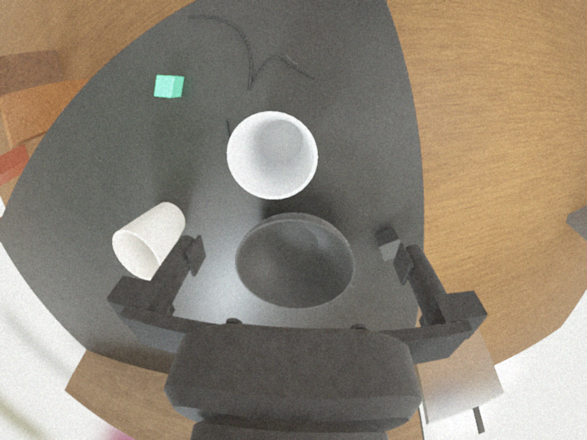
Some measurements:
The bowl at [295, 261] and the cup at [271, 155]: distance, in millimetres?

180

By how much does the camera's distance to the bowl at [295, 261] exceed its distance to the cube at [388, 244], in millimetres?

64

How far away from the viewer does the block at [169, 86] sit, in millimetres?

233

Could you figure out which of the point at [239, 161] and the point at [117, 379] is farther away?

point at [117, 379]

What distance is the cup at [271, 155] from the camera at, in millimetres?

298

